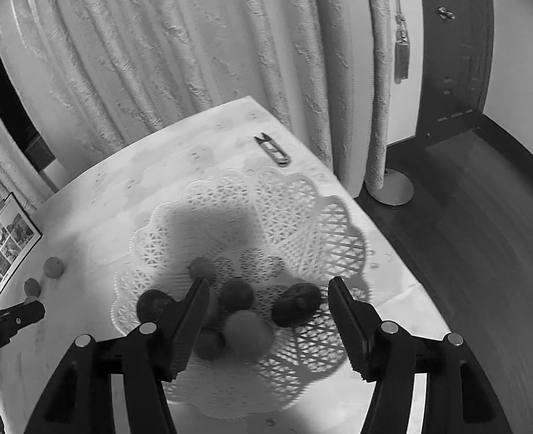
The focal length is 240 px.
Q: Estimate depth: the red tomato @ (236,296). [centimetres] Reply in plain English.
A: It's 18.1 cm away.
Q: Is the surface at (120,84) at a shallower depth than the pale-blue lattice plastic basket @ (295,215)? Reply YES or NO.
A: NO
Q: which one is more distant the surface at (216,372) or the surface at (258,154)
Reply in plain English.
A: The surface at (258,154) sits farther back.
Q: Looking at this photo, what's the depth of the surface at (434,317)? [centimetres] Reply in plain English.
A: I'd say 15.1 cm.
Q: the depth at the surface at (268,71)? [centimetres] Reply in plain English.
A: It's about 62.4 cm away.
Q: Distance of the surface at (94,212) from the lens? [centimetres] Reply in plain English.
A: The surface at (94,212) sits about 35.9 cm away.
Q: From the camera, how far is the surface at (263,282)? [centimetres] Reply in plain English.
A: That's 20.7 cm.
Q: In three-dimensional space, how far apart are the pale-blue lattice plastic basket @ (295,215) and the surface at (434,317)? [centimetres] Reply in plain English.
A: Straight line: 15.9 cm.
